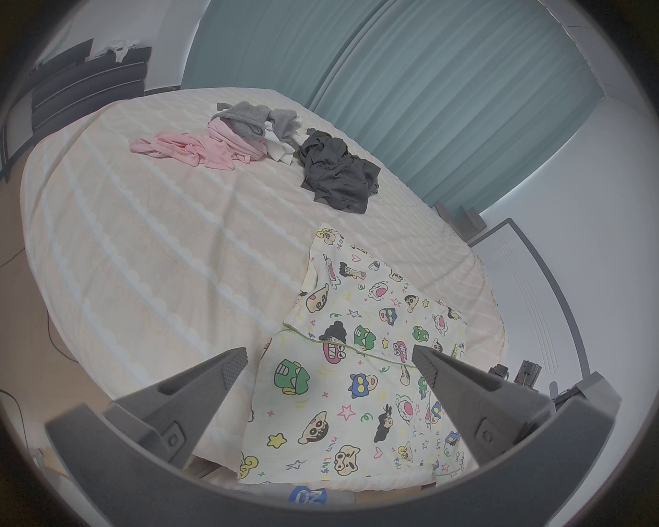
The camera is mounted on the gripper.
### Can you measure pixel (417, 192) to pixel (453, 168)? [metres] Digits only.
0.380

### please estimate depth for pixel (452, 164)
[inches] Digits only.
45.7

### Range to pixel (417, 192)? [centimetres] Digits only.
143.9

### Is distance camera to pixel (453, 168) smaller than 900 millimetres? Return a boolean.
False

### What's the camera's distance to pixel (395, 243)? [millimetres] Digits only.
547

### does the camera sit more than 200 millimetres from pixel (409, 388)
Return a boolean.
True

